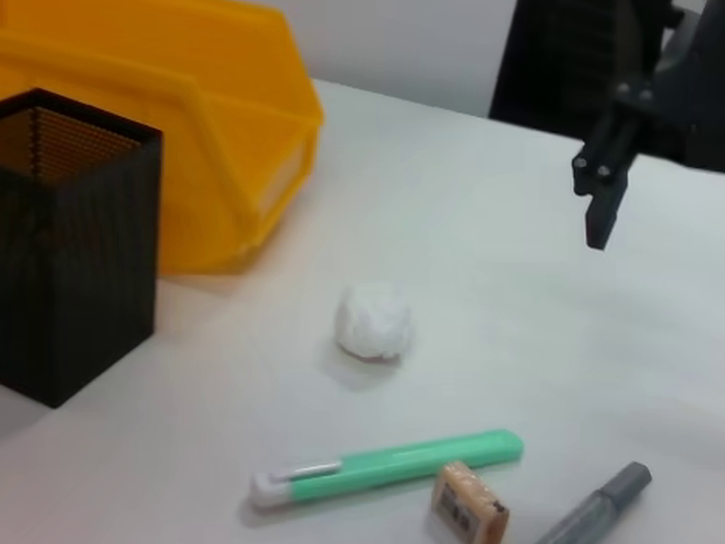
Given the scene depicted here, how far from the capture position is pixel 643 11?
5.087ft

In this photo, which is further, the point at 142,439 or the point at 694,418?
the point at 694,418

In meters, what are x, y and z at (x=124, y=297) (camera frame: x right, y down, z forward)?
(-0.108, 0.012, 0.430)

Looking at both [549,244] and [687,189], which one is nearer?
[549,244]

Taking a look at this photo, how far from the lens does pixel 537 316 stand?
0.536m

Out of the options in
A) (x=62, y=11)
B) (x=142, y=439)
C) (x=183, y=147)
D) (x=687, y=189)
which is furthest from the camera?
(x=687, y=189)

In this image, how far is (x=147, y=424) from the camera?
0.414 meters

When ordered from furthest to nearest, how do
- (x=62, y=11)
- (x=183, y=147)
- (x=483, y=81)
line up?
(x=483, y=81), (x=62, y=11), (x=183, y=147)

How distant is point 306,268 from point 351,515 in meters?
0.189

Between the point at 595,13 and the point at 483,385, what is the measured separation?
4.129 ft

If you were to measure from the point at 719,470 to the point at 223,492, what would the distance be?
232 millimetres

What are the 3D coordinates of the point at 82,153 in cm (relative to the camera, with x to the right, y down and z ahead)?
(-12.9, -5.5, 43.6)

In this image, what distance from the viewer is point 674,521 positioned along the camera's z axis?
1.350 feet

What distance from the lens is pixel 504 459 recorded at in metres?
0.424

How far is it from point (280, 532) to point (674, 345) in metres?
0.269

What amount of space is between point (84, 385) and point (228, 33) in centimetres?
24.1

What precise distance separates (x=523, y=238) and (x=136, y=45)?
0.895 feet

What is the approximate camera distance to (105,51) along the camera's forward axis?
0.586m

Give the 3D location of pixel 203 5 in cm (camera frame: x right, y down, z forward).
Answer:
(-9.4, -15.8, 55.8)

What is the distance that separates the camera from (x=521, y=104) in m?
1.667

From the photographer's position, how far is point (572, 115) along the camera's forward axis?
1.638m

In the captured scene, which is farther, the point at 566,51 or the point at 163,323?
the point at 566,51

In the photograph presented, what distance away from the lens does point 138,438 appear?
0.406 m
